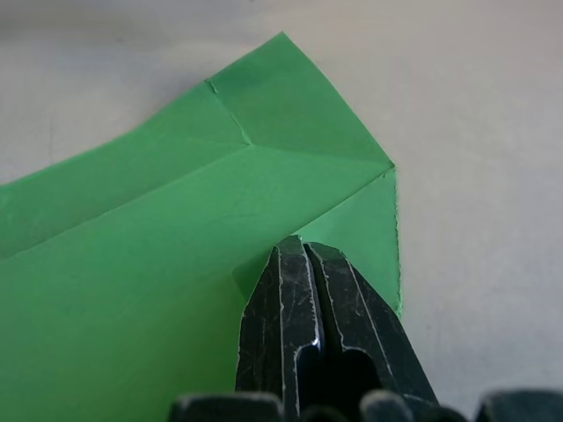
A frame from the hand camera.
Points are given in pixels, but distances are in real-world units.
Straight-line distance, pixel 488,346 to pixel 371,221: 5 centimeters.
From where the picture was taken, pixel 228,98 is about 14 centimeters away.
Pixel 488,346 has a depth from the camera of 9 centimeters.
Straight-line distance, pixel 450,244 to pixel 228,98: 10 centimeters.
